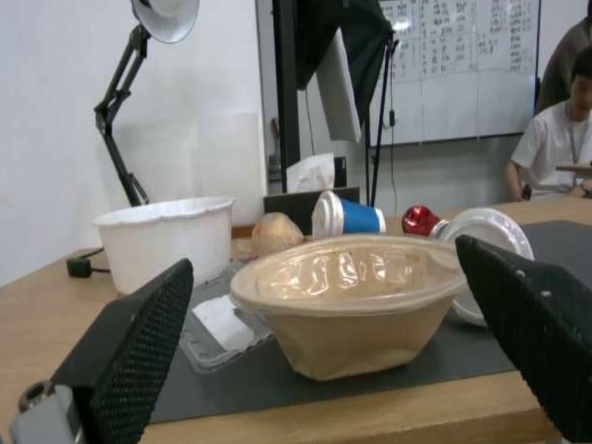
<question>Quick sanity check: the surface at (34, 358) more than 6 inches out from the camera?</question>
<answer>yes</answer>
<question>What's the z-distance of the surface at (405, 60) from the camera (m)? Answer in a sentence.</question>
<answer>The surface at (405, 60) lies at roughly 2.553 meters from the camera.</answer>
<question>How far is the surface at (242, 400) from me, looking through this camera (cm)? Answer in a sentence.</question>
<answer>The surface at (242, 400) appears at a camera distance of 24.6 centimeters.</answer>
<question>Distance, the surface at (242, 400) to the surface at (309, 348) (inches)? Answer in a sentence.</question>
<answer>In the real scene, the surface at (242, 400) and the surface at (309, 348) are separated by 2.5 inches, point to point.</answer>
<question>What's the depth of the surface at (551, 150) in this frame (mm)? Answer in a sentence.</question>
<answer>Looking through the camera, the surface at (551, 150) is about 1797 millimeters away.</answer>
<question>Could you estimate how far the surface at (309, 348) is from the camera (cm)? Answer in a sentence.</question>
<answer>The surface at (309, 348) sits 23.0 centimeters from the camera.</answer>
